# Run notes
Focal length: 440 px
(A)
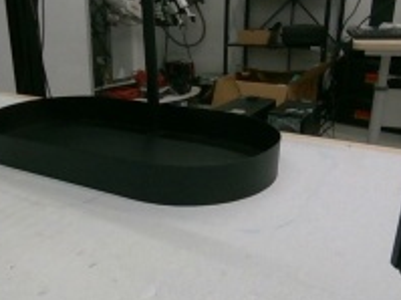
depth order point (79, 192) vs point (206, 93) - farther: Point (206, 93).
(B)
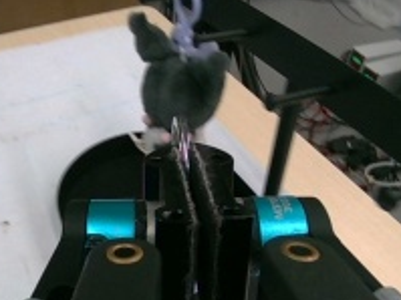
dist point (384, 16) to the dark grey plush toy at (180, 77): 2.22 metres.
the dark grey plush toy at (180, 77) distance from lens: 0.33 metres.
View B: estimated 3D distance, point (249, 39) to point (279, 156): 0.08 metres.
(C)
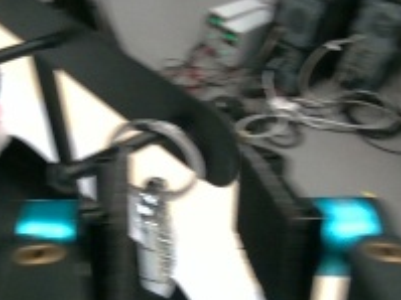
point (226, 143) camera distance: 0.11 metres.
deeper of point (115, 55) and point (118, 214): Point (115, 55).
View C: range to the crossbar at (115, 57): 0.14 metres.
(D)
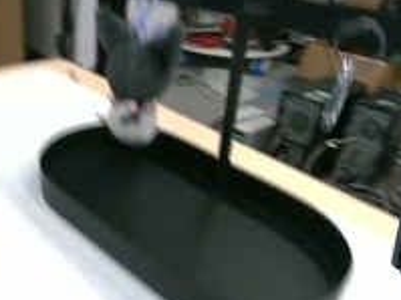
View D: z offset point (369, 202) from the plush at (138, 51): 1.34 metres.
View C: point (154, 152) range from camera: 0.41 metres.
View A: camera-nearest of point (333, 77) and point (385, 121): Point (385, 121).
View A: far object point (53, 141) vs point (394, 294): Point (53, 141).
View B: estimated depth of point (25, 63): 0.56 metres.
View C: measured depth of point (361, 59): 1.59 metres.
